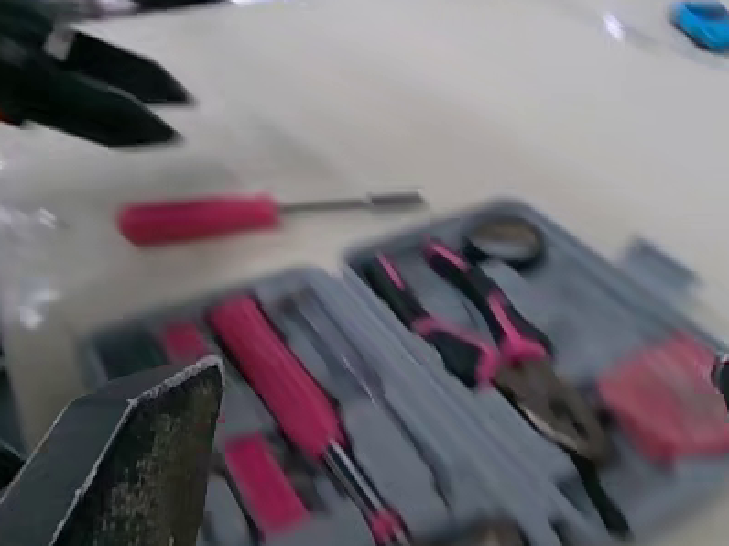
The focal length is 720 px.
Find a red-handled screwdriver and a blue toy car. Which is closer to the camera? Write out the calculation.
Red-handled screwdriver: pixel (154, 224), depth ≈ 39.9 cm
Blue toy car: pixel (704, 22), depth ≈ 67.3 cm
Comparison: 39.9 < 67.3
Closer to the camera: red-handled screwdriver
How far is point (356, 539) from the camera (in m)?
0.242
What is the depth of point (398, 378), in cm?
30.4
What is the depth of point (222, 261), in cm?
38.7
